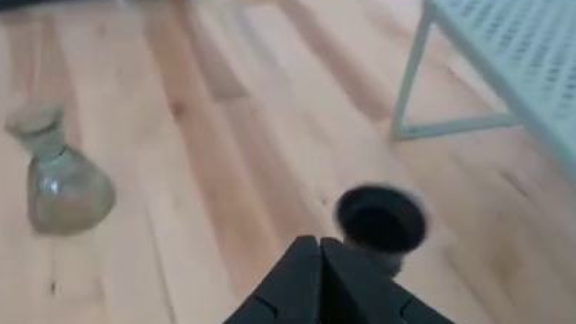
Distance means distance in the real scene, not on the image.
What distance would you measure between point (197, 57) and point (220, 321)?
327 mm

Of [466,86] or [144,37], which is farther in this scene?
[144,37]

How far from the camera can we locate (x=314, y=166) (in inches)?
16.62

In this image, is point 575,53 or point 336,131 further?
point 336,131

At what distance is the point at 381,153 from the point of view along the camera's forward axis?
0.435 m

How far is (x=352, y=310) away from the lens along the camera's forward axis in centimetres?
7.3

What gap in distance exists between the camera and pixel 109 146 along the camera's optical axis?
0.434 metres

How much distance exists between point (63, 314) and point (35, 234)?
0.258ft

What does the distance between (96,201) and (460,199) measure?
29.7cm

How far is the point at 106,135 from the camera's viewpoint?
17.48 inches

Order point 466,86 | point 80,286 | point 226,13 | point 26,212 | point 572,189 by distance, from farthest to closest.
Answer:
point 226,13 → point 466,86 → point 572,189 → point 26,212 → point 80,286

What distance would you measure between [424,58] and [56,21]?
1.493ft

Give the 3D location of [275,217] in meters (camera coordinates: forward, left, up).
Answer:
(0.380, 0.010, -0.044)

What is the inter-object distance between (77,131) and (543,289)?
16.28 inches

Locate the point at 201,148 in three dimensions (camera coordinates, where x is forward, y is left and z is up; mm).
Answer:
(434, 79, 12)

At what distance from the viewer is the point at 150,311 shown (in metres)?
0.317

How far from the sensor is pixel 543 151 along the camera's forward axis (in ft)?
1.451

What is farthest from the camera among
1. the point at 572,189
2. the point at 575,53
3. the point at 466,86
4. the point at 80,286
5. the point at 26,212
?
the point at 466,86

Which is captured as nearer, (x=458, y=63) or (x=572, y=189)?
(x=572, y=189)

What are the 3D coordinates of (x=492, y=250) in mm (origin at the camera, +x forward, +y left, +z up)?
(362, -155, -67)

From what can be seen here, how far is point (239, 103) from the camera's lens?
484 millimetres

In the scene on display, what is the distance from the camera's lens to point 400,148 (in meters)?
0.441

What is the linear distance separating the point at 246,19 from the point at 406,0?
221 mm
